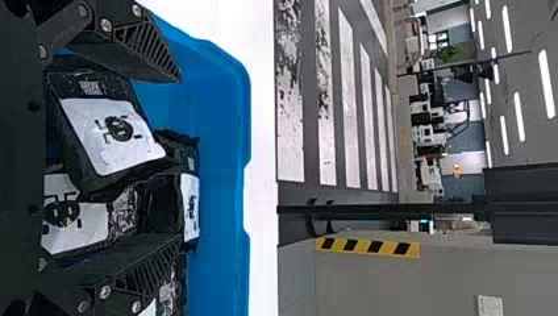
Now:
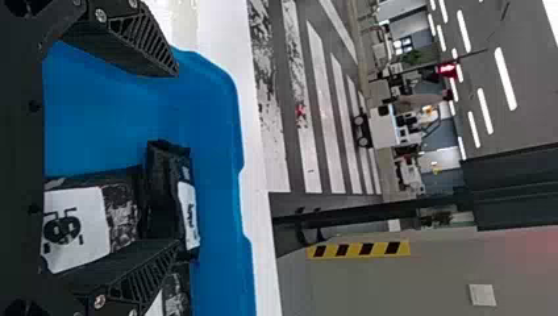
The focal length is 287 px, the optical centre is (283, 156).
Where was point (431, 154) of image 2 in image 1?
[454, 157]
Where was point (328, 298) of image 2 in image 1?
[331, 290]
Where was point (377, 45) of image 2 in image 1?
[410, 38]
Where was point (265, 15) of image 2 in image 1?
[295, 0]
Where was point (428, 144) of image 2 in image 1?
[453, 146]
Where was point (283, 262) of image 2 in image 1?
[289, 251]
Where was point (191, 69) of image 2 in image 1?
[206, 58]
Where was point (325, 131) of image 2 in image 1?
[346, 123]
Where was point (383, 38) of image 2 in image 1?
[418, 31]
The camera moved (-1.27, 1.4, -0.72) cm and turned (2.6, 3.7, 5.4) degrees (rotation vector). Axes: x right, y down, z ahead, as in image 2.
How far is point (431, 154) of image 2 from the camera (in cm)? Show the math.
In image 1: (454, 157)
Lens distortion: small
Without the rotation = (454, 157) rotated by (-2.6, -3.7, -5.4) degrees = (430, 155)
Disparity in x = 430 - 431 = -1 px, too small to triangulate
Depth by eye: about 682.7 cm
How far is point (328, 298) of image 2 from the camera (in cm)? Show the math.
In image 1: (331, 290)
Lens distortion: small
Without the rotation = (331, 290) rotated by (-2.6, -3.7, -5.4) degrees = (326, 300)
Disparity in x = 326 - 328 = -2 px, too small to triangulate
Depth by eye: about 216.6 cm
